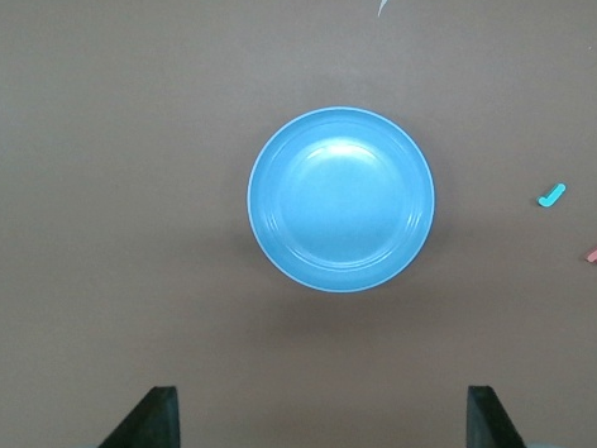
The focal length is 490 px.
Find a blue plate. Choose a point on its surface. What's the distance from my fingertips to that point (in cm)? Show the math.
Where the fingertips would meet: at (324, 397), depth ≈ 16.4 cm
Blue plate: at (342, 184), depth ≈ 53.6 cm
Ahead = object depth - fingertip depth = 53.6 - 16.4 = 37.2 cm
Right of the fingertips ≈ -0.4 cm
Down from the fingertips ≈ -9.2 cm
Total distance = √(ahead² + right² + down²) = √(37.2² + (-0.4)² + (-9.2)²) = 38.3 cm
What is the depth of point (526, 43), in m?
0.523
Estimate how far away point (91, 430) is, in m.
0.581
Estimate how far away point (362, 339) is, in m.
0.568
